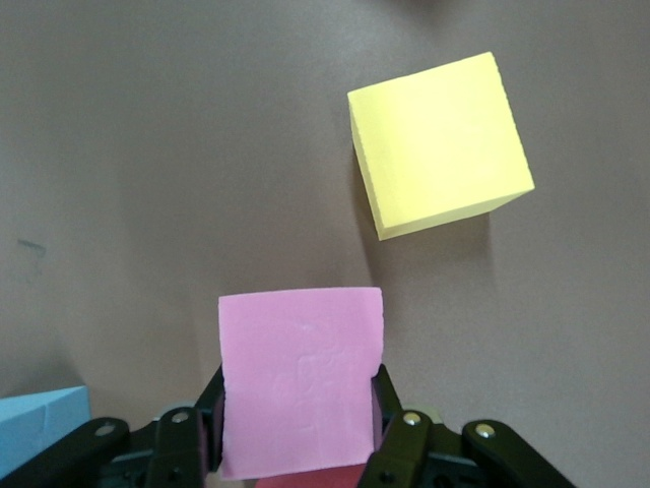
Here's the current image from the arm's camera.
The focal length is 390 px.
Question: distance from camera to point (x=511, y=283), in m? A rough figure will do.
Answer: Around 0.21 m

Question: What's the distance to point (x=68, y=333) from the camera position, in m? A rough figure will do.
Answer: Around 0.23 m

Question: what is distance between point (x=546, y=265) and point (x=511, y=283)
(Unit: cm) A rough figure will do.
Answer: Around 2 cm

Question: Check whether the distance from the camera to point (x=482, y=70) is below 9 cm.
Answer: No

